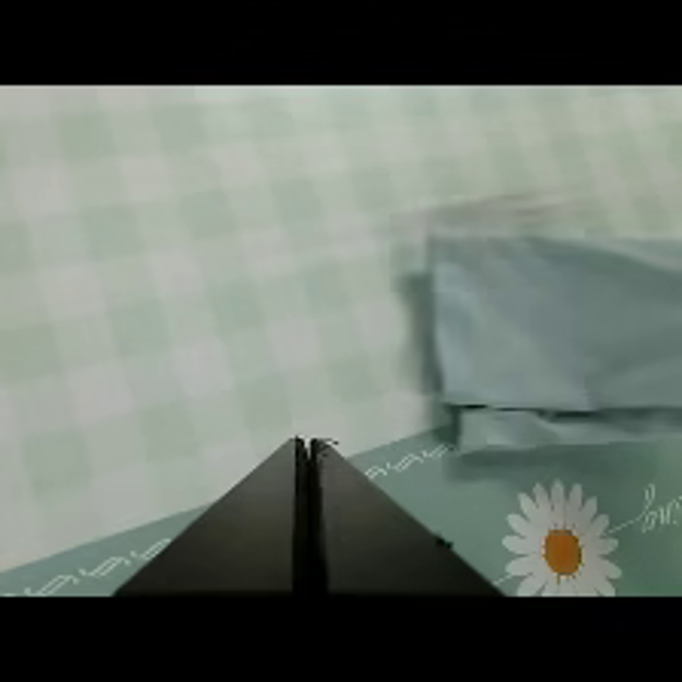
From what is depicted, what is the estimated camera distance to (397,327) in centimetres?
62.3

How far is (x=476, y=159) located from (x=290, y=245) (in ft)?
0.72

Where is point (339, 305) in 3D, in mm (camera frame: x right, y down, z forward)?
(18, -39, 609)

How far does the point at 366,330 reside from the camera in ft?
2.01

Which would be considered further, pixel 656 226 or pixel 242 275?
pixel 656 226

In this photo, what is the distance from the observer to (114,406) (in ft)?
1.71

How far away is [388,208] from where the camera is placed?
651mm

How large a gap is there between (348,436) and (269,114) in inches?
11.25

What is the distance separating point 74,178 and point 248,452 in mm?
246

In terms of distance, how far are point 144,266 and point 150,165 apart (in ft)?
0.28

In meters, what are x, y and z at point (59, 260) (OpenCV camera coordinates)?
(-0.189, -0.068, 0.535)

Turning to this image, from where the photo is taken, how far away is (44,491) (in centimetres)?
49.1

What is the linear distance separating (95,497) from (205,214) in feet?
0.77

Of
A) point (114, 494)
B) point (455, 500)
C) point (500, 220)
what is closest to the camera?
point (114, 494)

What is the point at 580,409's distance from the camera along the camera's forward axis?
66.2cm

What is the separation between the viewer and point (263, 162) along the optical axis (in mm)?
618

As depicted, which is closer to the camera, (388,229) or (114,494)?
(114,494)

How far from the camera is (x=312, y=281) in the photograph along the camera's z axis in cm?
60.5

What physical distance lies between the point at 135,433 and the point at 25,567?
112 millimetres

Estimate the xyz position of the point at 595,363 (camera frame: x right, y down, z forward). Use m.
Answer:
(0.256, 0.010, 0.675)

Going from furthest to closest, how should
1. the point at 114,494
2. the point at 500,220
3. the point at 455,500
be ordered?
the point at 500,220
the point at 455,500
the point at 114,494

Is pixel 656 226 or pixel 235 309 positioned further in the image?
pixel 656 226

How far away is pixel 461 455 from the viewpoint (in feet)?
2.02
